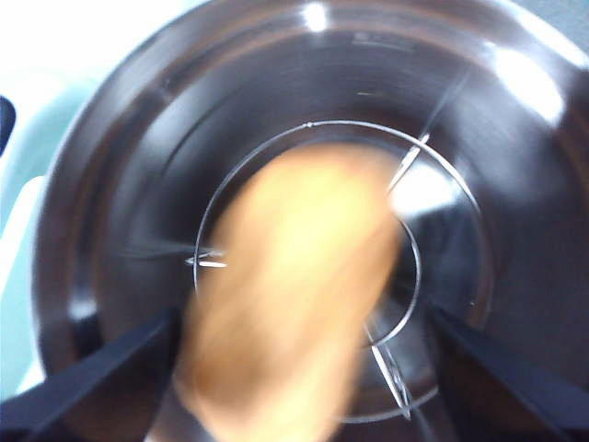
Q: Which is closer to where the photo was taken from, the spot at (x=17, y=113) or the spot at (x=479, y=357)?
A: It looks like the spot at (x=479, y=357) is nearer.
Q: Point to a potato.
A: (x=290, y=298)
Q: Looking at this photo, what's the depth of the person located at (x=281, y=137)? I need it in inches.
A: I don't see a person.
